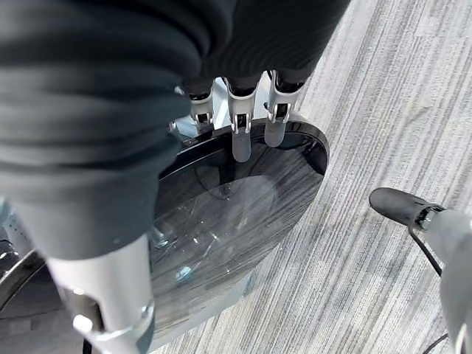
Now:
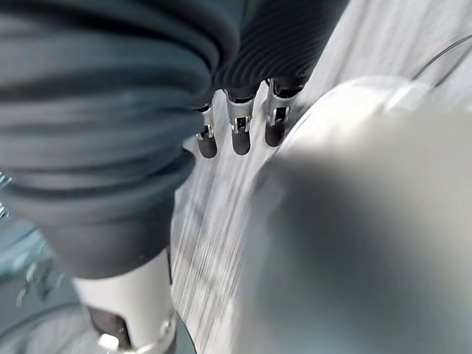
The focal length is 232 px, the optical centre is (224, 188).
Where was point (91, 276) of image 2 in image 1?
on the gripper
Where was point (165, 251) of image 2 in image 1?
on the gripper
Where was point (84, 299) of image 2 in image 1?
on the gripper
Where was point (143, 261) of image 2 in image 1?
on the gripper
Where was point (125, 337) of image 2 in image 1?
on the gripper
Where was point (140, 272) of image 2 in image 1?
on the gripper
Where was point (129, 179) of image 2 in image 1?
on the gripper
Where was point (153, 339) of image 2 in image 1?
on the gripper
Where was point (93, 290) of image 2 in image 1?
on the gripper
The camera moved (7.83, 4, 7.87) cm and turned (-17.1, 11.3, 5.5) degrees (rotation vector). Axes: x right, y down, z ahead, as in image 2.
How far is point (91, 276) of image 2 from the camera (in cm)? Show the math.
Same point in image 1: it moves with the camera, so can't triangulate
Estimated depth ≈ 6.8 cm
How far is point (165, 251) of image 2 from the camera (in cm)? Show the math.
Same point in image 1: it moves with the camera, so can't triangulate
Estimated depth ≈ 7.9 cm
